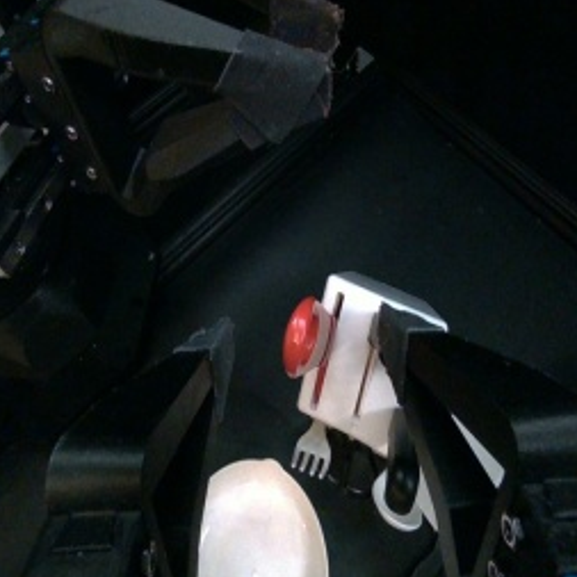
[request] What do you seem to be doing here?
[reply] I seem to be handling a white slotted object with my gripper.
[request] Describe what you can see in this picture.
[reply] Black gripper fingers are next to a white slotted object with a red, rounded part, with a white fork and a pale, rounded dish nearby on a dark surface, and another robot arm's gripper at the upper left.
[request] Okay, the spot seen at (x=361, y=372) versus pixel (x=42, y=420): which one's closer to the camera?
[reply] the spot seen at (x=361, y=372)
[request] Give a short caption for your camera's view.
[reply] Robot grippers around a white slotted object on a dark surface
